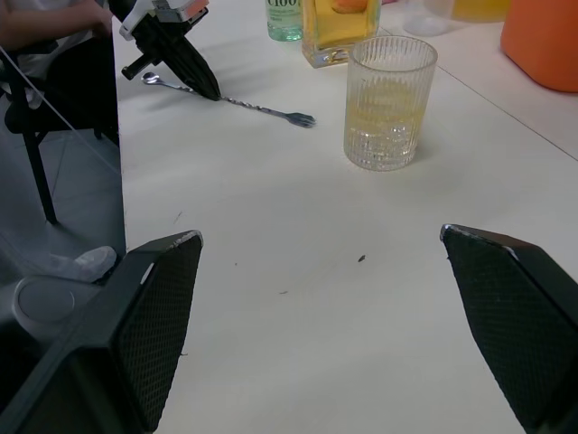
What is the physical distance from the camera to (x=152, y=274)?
0.069 metres

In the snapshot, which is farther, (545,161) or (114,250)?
(114,250)

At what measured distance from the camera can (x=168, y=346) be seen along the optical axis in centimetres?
7.6

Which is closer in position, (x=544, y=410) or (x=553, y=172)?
(x=544, y=410)

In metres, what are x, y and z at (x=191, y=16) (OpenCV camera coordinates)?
(-0.102, -0.204, 0.362)

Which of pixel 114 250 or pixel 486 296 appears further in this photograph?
pixel 114 250

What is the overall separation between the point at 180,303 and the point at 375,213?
22.4 cm

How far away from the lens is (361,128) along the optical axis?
0.309 m

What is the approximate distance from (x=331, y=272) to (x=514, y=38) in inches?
15.40

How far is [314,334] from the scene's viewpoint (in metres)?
0.221

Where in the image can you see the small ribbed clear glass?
(388, 101)

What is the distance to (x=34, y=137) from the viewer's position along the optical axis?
106.1cm

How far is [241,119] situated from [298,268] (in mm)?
205

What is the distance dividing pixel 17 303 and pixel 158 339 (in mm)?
398

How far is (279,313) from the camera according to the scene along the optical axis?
23.2 cm

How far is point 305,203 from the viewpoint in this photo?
0.298 m

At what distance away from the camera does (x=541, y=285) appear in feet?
0.215

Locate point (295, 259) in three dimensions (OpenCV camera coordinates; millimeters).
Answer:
(4, 34, 260)
